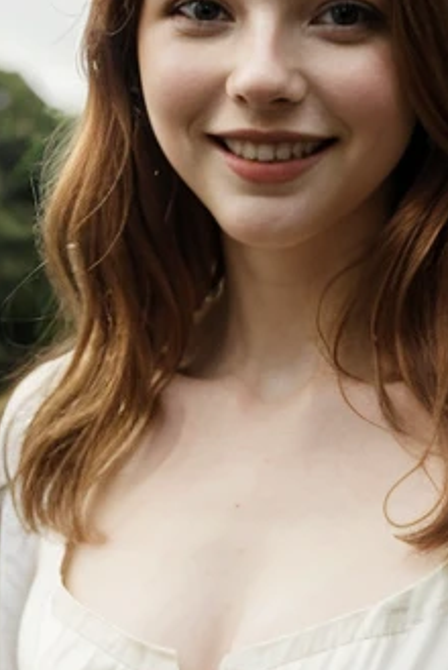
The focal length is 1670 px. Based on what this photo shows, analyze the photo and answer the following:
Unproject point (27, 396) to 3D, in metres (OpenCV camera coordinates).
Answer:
(-0.21, 0.07, 1.78)

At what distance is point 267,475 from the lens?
1483 millimetres

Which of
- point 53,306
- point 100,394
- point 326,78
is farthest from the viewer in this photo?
point 53,306

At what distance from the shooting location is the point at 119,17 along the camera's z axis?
1550 millimetres

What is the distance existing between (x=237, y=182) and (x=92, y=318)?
37cm

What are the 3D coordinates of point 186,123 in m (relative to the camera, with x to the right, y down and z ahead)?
(-0.03, -0.18, 1.44)

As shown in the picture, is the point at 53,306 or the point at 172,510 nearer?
the point at 172,510

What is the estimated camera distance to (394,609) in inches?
50.6

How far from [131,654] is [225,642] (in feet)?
0.26

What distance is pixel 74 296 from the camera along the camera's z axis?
1791 mm

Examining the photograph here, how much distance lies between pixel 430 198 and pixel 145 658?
47 cm

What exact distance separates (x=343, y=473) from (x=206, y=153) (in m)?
0.30

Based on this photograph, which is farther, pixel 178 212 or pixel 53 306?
pixel 53 306

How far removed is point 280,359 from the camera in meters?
1.59

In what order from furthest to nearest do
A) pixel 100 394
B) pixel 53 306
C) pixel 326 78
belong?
pixel 53 306, pixel 100 394, pixel 326 78

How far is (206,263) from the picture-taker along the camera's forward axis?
1.75 meters

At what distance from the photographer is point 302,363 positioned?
1567 millimetres

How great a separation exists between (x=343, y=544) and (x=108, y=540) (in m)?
0.27

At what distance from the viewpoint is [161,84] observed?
144 centimetres

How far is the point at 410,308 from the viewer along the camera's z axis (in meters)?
1.49

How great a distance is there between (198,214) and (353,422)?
365 millimetres

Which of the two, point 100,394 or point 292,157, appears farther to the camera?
point 100,394

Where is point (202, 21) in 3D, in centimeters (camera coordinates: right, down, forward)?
(-2, -26, 142)
